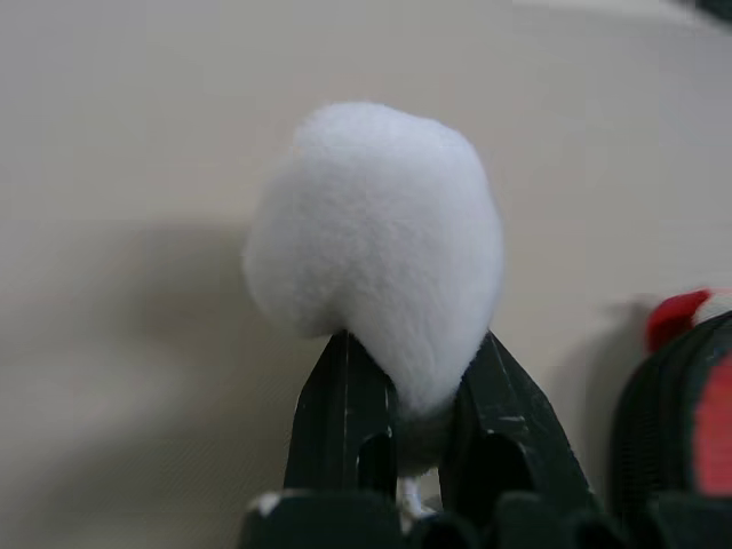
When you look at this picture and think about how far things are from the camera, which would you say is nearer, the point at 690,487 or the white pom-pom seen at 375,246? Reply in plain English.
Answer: The point at 690,487 and the white pom-pom seen at 375,246 differ in depth, and the closer of them is the white pom-pom seen at 375,246.
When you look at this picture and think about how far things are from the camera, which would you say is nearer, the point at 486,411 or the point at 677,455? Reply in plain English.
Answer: The point at 486,411 and the point at 677,455 differ in depth, and the closer of them is the point at 486,411.
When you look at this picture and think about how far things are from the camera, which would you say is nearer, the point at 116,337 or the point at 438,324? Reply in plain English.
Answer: The point at 116,337 and the point at 438,324 differ in depth, and the closer of them is the point at 438,324.
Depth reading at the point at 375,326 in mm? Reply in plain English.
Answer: The z-distance from the camera to the point at 375,326 is 66 millimeters.
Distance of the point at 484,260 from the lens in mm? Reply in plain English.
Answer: The scene depth at the point at 484,260 is 66 millimeters.
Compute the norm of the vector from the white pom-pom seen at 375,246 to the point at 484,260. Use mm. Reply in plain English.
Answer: The straight-line distance between the white pom-pom seen at 375,246 and the point at 484,260 is 16 millimeters.
